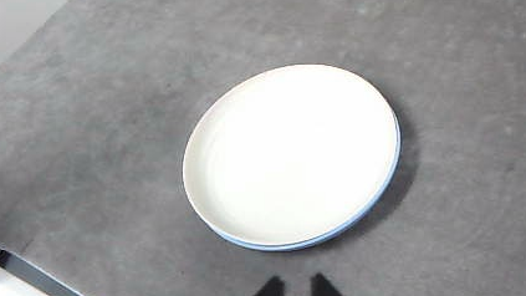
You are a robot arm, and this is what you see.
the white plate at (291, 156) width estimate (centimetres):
19.7
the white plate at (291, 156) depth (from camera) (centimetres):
53.5
